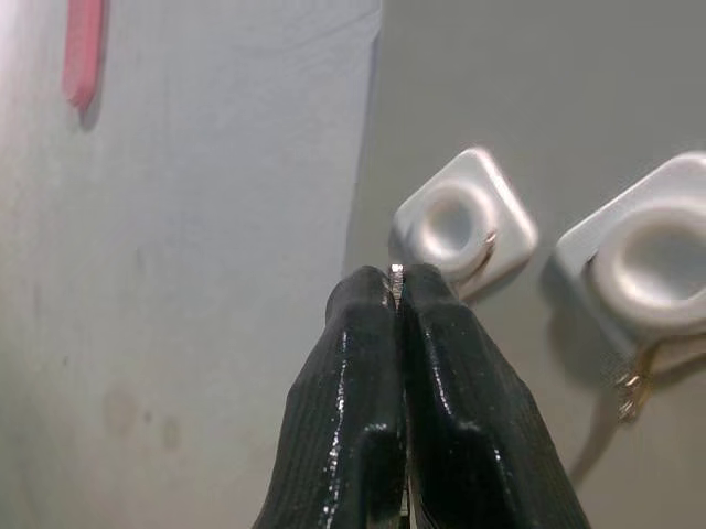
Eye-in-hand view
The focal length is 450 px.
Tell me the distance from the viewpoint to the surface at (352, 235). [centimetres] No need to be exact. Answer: That's 17 centimetres.
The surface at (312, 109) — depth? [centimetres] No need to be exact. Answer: 19 centimetres from the camera.
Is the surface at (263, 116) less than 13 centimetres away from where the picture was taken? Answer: no
